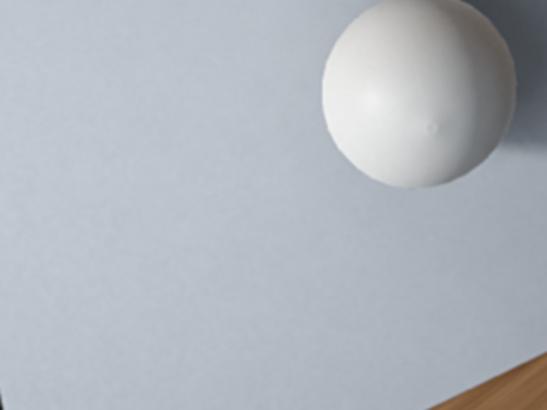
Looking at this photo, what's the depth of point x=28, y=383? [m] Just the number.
0.297
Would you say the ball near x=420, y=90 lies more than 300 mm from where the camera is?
Nope
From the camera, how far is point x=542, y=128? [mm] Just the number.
256
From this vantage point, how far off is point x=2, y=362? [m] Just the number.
0.293
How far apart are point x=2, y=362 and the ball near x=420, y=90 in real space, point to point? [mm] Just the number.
174
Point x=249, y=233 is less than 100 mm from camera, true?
Nope
